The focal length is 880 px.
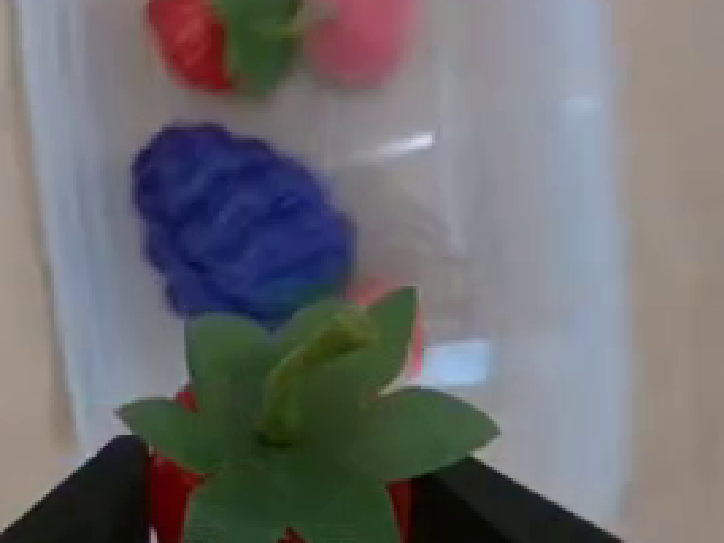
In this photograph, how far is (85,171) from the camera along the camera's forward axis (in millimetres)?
245

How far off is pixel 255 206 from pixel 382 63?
0.05m

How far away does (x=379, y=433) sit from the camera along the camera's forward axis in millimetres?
95

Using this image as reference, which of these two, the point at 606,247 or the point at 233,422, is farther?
the point at 606,247

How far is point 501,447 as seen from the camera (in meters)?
0.26

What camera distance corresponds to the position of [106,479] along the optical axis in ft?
0.28

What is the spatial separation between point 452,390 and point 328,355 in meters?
0.16

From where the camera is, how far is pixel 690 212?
0.827 ft

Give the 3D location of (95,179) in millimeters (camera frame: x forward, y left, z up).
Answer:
(245, 77, 27)

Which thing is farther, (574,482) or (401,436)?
(574,482)

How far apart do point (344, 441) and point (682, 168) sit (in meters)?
0.18

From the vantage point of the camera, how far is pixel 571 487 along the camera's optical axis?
25.8cm

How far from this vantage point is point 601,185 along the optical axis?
0.822ft

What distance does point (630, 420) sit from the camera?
25.6 cm

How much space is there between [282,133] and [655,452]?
0.14 metres

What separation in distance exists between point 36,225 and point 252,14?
0.292 feet

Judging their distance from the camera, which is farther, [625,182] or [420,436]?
[625,182]

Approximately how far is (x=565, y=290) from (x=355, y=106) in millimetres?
76

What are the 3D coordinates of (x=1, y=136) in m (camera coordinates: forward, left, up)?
(0.243, 0.105, 0.040)

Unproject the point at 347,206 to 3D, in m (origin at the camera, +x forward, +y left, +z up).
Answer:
(0.248, 0.005, 0.018)

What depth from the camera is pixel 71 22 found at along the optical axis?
0.24 m
